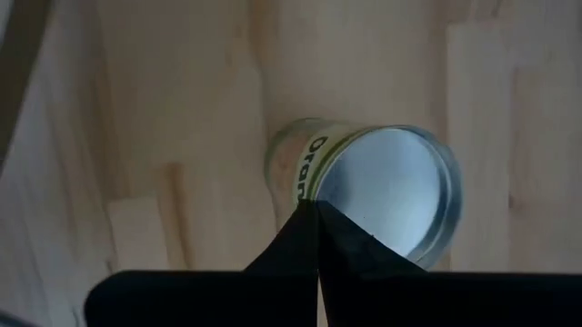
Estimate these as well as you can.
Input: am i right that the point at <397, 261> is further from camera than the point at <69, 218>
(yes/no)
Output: No.
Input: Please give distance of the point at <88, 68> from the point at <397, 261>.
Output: About 25.1 cm.
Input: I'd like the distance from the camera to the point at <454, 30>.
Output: About 20.9 cm.
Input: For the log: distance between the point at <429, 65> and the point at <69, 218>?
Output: About 30.4 cm.
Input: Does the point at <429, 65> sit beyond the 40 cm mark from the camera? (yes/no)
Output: No.
